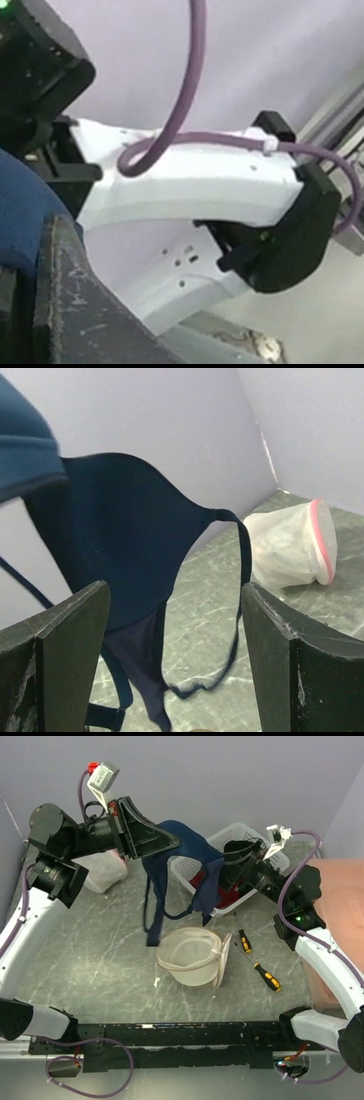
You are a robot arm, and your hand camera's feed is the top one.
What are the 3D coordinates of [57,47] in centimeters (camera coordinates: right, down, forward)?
(-6.4, -6.8, 35.8)

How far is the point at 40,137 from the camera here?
0.400 meters

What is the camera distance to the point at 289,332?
5.013 feet

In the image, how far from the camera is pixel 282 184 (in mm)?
533

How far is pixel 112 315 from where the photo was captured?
0.302 feet

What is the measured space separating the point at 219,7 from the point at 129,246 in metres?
0.337

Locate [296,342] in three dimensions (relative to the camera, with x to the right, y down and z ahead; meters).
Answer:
(0.225, 0.329, 1.557)

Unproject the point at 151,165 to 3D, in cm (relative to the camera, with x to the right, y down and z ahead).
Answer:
(-2.2, -1.1, 46.6)

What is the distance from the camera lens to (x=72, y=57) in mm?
368

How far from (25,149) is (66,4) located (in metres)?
0.391

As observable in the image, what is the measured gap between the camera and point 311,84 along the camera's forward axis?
90.9 cm

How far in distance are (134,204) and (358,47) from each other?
1.666 ft

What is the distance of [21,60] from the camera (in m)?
0.359

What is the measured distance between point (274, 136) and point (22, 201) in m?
0.453

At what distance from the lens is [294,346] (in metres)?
1.562

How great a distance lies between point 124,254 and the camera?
973 millimetres
